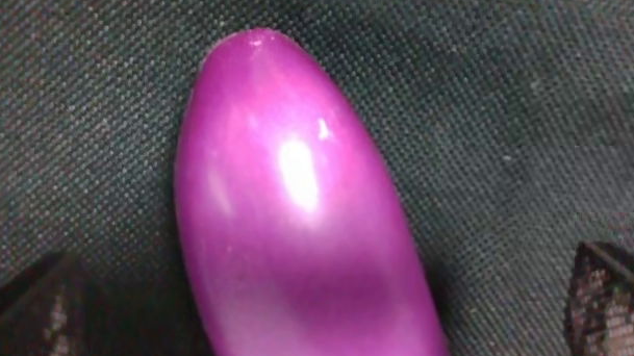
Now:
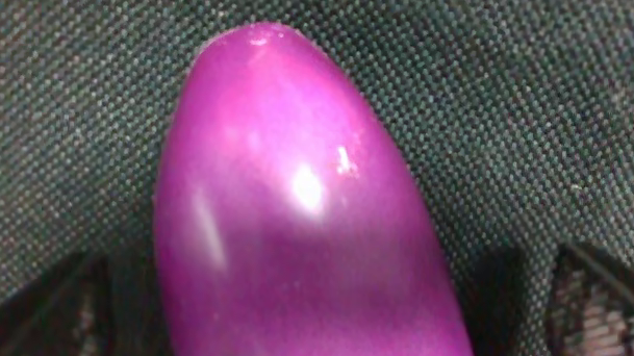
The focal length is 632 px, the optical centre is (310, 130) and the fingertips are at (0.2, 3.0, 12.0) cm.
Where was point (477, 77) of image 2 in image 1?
[425, 71]
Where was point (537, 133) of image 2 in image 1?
[474, 115]
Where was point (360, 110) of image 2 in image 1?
[335, 94]
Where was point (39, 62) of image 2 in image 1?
[73, 65]
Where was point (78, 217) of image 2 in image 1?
[104, 193]
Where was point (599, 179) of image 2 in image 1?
[524, 151]
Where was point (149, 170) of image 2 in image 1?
[163, 152]
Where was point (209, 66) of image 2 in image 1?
[217, 61]
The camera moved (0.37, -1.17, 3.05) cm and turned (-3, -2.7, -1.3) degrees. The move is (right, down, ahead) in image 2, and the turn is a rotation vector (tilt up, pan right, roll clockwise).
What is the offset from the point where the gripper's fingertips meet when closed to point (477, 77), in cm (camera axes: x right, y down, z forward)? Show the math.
In image 1: (425, 71)
Lens distortion: small
Without the rotation = (425, 71) rotated by (3, 2.7, 1.3) degrees = (459, 40)
Shift in y = 40 - 77 = -37 px
Pixels from centre = 40 - 130 = -90 px
Depth = (focal length * move down - pixels from centre * move ahead) / shift = (632 * (-1.17) - (-90) * 3.05) / (-37) = (-739.44 - (-274.5)) / (-37) = -464.94 / (-37) = 12.6 cm
Right of the camera = (x - centre x) * depth / focal length = (477 - 310) * 12.6 / 632 = 3.3 cm
Down from the camera = (y - centre y) * depth / focal length = (77 - 130) * 12.6 / 632 = -1.1 cm
From the fingertips = (right, down, depth) - fingertips = (3.3, -1.1, 12.6) - (0.2, 3.0, 12.0) = (3.1, -4.1, 0.6) cm
Is that point where the fingertips would close? no
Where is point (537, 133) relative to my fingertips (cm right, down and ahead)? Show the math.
In image 1: (474, 115)
Lens distortion: small
Without the rotation = (474, 115) rotated by (3, 2.7, 1.3) degrees = (507, 86)
Shift in y = 86 - 133 = -47 px
Pixels from centre = 86 - 130 = -44 px
Depth = (focal length * move down - pixels from centre * move ahead) / shift = (632 * (-1.17) - (-44) * 3.05) / (-47) = (-739.44 - (-134.2)) / (-47) = -605.24 / (-47) = 12.9 cm
Right of the camera = (x - centre x) * depth / focal length = (537 - 310) * 12.9 / 632 = 4.6 cm
Down from the camera = (y - centre y) * depth / focal length = (133 - 130) * 12.9 / 632 = 0.1 cm
From the fingertips = (right, down, depth) - fingertips = (4.6, 0.1, 12.9) - (0.2, 3.0, 12.0) = (4.4, -2.9, 0.9) cm
Is that point where the fingertips would close? no
